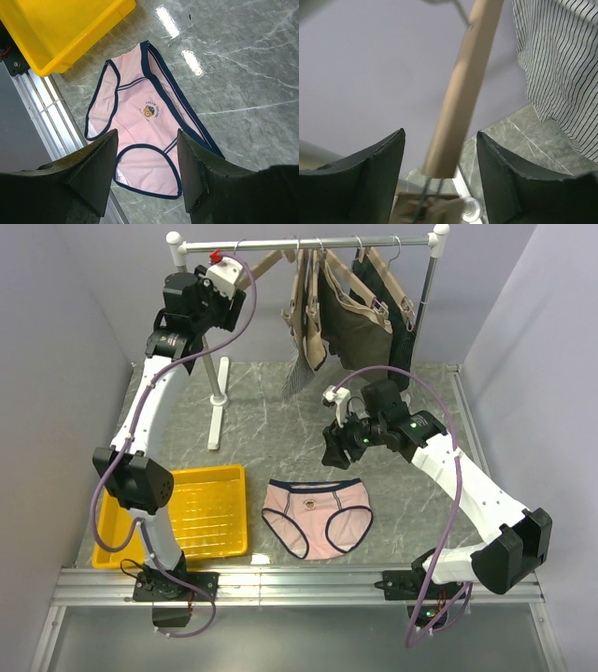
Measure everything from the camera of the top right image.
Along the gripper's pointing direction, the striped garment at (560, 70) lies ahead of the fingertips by 12.9 centimeters.
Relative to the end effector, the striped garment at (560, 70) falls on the right.
